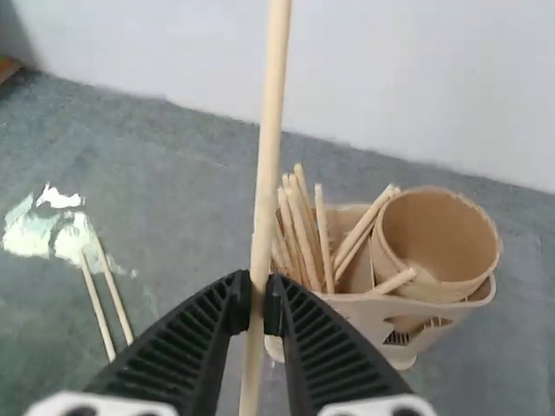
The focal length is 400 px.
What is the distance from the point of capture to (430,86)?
46.5cm

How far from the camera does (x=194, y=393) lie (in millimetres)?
81

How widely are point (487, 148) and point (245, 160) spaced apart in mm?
308

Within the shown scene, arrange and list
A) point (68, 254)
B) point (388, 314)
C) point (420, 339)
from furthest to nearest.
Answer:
point (68, 254) > point (420, 339) > point (388, 314)

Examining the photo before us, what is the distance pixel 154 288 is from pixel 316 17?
34.2 cm

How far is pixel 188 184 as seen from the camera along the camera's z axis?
1.651 feet

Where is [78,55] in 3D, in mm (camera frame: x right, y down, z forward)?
(-286, -220, 588)

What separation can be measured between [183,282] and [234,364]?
10.2cm

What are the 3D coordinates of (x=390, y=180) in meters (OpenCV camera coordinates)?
(0.146, -0.036, 0.513)

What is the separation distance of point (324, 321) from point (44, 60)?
67.3 centimetres

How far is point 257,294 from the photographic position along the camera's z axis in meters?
0.13

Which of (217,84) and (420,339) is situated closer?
(420,339)

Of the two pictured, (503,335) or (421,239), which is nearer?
(421,239)

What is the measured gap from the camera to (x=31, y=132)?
1.813ft

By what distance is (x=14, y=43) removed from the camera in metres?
0.60

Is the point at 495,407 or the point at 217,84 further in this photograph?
the point at 217,84

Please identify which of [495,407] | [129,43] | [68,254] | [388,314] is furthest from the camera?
[129,43]

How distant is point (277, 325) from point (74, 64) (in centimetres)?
61.9

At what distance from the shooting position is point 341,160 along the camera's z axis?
1.756 feet

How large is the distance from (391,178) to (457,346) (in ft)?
0.72

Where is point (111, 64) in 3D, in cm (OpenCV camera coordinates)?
(-23.6, -20.5, 58.2)

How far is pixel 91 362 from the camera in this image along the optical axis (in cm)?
37.1

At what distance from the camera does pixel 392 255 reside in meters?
0.25
